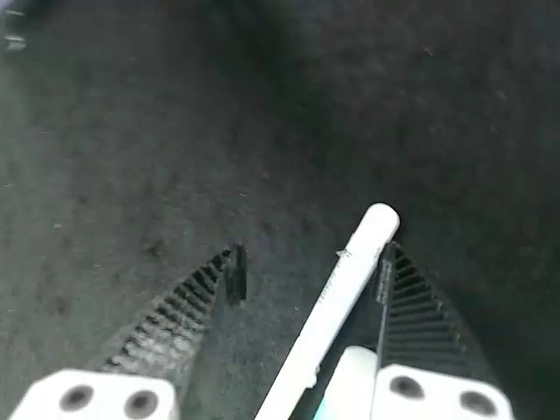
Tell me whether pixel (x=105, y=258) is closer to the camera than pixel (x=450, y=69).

no

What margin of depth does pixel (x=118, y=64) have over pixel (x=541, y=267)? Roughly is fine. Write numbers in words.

eight centimetres

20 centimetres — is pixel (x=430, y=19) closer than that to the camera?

yes

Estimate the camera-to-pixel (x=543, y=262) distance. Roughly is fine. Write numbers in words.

fourteen centimetres

